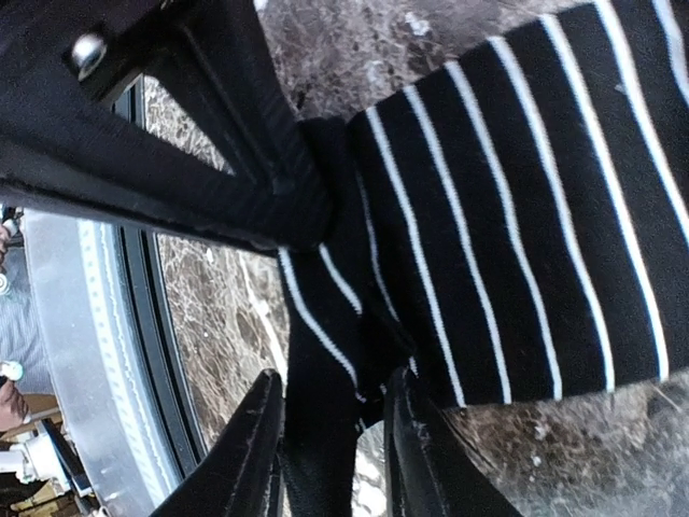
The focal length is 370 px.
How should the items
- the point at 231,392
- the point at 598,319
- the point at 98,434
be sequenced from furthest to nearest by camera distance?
1. the point at 98,434
2. the point at 231,392
3. the point at 598,319

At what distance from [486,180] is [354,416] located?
0.205 feet

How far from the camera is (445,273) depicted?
79 mm

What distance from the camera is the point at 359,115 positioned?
88 mm

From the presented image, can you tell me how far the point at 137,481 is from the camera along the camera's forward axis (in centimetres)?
24.8

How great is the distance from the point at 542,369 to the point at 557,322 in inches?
0.45

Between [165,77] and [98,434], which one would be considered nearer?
[165,77]

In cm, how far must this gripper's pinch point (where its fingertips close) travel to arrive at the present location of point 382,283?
2.8

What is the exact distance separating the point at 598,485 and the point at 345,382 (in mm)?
70

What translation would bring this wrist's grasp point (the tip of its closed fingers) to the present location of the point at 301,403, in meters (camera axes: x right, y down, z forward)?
(-0.009, 0.004, 0.002)

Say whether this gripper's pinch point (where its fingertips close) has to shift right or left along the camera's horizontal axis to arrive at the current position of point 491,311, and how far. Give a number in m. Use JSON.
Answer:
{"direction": "right", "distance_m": 0.033}

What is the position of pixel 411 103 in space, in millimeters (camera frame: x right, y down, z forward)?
(18, -36, 80)

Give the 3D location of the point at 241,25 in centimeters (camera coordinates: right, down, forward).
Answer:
(-1.8, -4.7, 6.2)

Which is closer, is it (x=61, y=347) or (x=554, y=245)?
(x=554, y=245)

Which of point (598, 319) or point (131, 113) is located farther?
point (131, 113)

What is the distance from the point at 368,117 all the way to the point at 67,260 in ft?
0.990

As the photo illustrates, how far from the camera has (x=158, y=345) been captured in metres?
0.172

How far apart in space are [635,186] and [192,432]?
201 millimetres

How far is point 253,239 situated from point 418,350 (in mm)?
46

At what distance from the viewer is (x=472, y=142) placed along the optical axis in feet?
0.237

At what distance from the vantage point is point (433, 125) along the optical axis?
77 millimetres

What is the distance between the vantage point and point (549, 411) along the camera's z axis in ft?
0.228

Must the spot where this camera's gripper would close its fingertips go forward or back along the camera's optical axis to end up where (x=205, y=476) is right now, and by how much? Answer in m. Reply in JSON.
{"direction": "back", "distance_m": 0.035}

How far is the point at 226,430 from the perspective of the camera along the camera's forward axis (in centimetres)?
5.6

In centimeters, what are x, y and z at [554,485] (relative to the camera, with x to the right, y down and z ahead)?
(5.5, 5.6, 6.8)

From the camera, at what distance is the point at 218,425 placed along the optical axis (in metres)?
0.150

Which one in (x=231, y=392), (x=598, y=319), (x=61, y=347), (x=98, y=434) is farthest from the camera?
(x=61, y=347)
